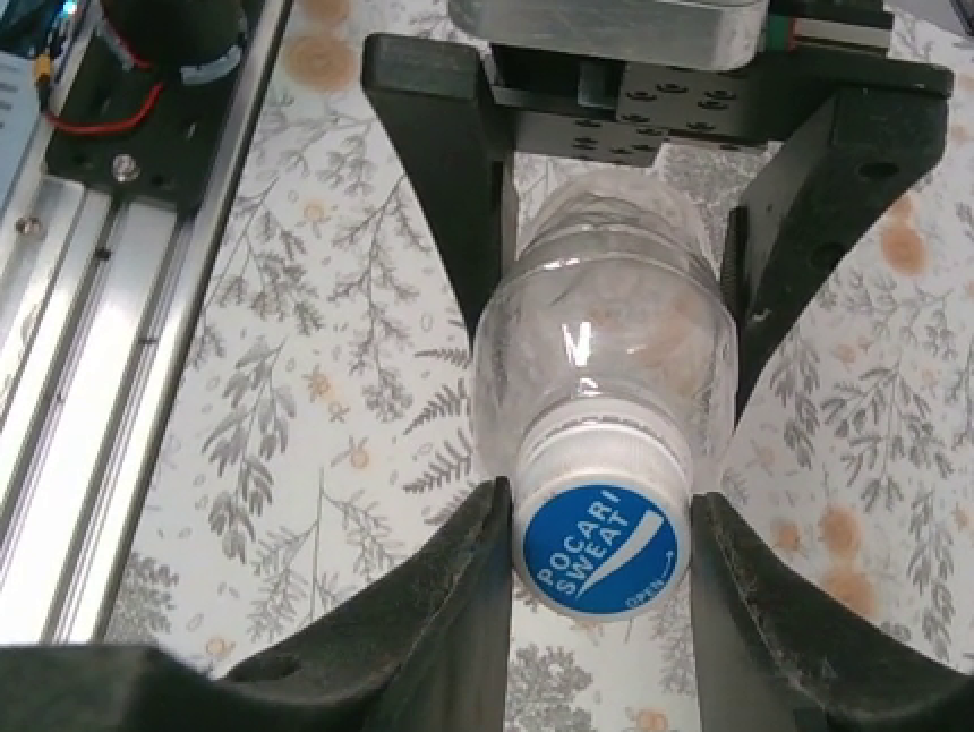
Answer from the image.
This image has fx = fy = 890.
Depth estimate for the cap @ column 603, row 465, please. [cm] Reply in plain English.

13.6 cm.

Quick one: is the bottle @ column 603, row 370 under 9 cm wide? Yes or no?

Yes.

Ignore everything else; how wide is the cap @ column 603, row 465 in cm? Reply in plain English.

Around 2.7 cm, I'd say.

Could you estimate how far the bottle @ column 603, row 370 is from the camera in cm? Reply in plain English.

That's 16.7 cm.

